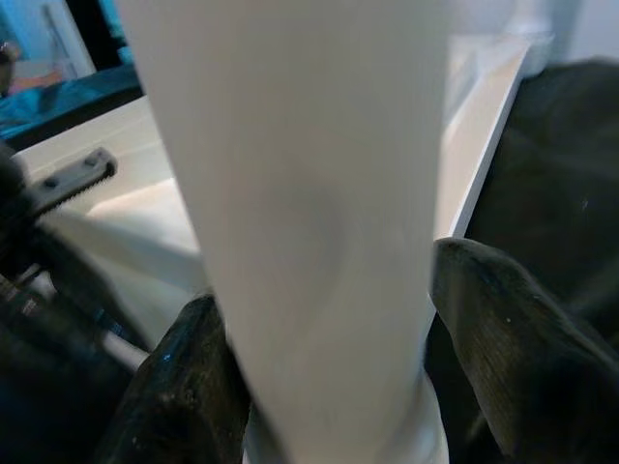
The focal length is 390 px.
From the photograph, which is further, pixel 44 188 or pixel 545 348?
pixel 44 188

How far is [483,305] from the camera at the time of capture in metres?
0.07

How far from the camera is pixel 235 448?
2.59 inches

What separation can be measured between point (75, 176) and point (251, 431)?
4.98 inches

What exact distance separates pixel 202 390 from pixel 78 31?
1.10m

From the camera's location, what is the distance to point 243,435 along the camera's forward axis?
0.07 meters

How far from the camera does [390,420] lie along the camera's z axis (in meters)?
0.07

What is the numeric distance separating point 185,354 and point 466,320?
0.163 ft

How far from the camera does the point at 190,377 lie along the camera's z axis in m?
0.06

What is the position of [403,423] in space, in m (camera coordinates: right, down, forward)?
(0.019, 0.039, 0.077)

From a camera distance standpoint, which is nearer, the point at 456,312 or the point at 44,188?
the point at 456,312

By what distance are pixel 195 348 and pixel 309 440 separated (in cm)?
2.8

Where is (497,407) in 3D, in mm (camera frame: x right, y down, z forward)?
(32, 30, 66)

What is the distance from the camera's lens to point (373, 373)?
6.8 cm

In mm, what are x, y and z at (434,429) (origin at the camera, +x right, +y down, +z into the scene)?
(27, 44, 84)

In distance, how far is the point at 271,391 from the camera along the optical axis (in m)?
0.07

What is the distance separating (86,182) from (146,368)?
117 millimetres

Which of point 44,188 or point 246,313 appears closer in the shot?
point 246,313

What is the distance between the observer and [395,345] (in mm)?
69

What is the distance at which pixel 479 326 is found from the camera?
0.07 metres
